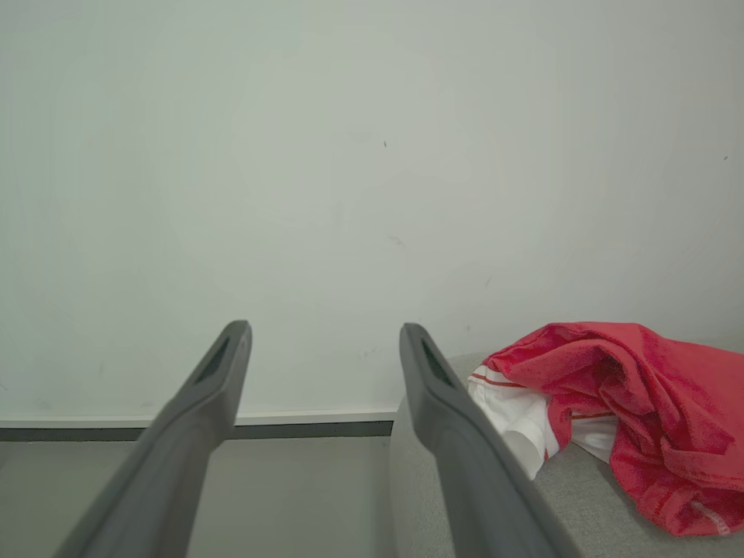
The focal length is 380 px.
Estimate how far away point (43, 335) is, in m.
0.775
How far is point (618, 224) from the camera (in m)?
0.618
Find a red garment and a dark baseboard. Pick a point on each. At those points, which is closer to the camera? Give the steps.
Red garment: at (714, 463), depth ~ 21.5 cm
Dark baseboard: at (377, 427), depth ~ 81.4 cm
Comparison: 21.5 < 81.4
Closer to the camera: red garment
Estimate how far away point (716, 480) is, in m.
0.212
